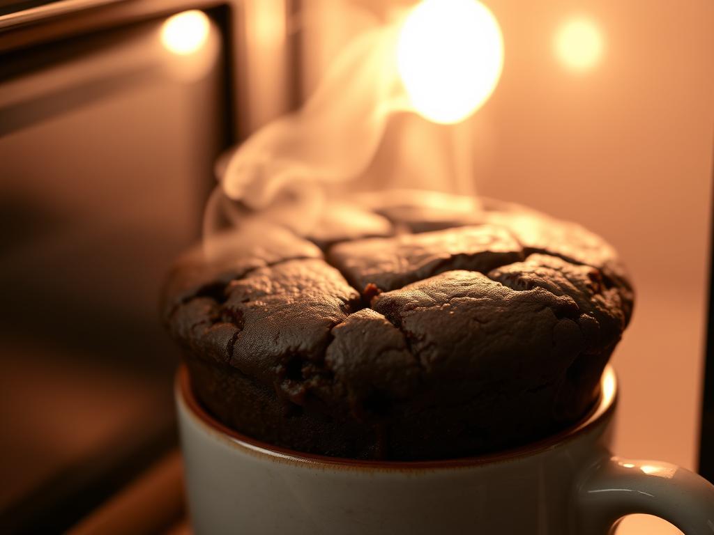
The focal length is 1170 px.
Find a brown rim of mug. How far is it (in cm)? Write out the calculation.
Location: (429, 464)
Endpoints: (201, 421), (611, 411)
Size in pixels = √((611 - 201)² + (421 - 411)²) = 410 px
Physical size ≈ 8.0 cm
Depth = focal length · physical size / size in pixels = 1170 · 8.0 / 410 = 22.8 cm
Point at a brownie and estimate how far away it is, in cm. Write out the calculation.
Location: (401, 329)
Endpoints: (173, 336), (629, 315)
Size in pixels = √((629 - 173)² + (336 - 315)²) = 456 px
Physical size ≈ 8.8 cm
Depth = focal length · physical size / size in pixels = 1170 · 8.8 / 456 = 22.6 cm
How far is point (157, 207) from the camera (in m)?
0.30
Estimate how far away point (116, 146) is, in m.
0.28
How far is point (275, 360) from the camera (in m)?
0.22
